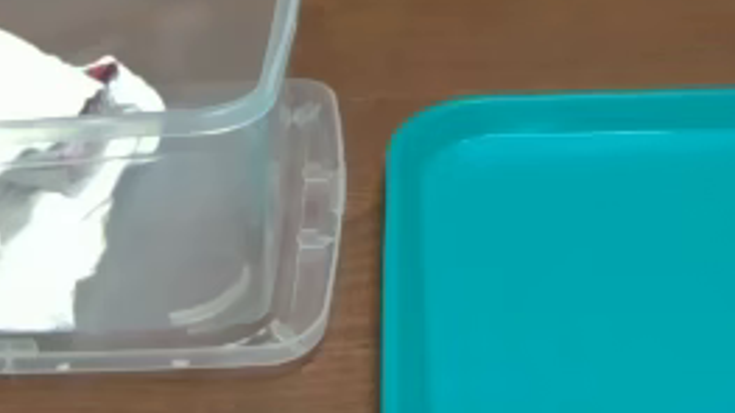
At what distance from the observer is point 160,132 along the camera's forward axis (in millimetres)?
268

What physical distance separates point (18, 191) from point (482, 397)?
16.7 cm

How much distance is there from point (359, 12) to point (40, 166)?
1.038 ft

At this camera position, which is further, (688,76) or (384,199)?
(688,76)

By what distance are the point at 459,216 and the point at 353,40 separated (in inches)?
7.07

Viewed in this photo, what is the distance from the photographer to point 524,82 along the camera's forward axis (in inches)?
19.01

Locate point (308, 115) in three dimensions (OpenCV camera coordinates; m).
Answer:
(-0.029, -0.045, 0.448)

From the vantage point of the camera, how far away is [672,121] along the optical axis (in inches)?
16.89

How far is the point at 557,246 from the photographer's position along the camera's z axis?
0.372 m

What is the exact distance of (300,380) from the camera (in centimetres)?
32.4

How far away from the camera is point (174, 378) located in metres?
0.327

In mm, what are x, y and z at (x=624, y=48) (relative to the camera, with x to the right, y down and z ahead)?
(143, -88, 505)

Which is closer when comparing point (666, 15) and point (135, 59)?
point (135, 59)

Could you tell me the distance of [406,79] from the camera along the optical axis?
48.9 cm

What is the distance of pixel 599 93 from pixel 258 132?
0.695ft

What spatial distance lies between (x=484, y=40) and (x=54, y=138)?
30.6cm

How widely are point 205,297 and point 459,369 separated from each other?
0.097m

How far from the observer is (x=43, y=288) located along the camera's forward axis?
328 millimetres

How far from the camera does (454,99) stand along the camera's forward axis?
435 millimetres

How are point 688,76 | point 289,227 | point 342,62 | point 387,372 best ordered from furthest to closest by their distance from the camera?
1. point 342,62
2. point 688,76
3. point 289,227
4. point 387,372

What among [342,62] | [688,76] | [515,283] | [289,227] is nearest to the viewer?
[515,283]

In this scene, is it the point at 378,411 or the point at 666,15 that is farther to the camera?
the point at 666,15

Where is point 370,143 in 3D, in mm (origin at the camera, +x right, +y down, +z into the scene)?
(1, -31, 443)
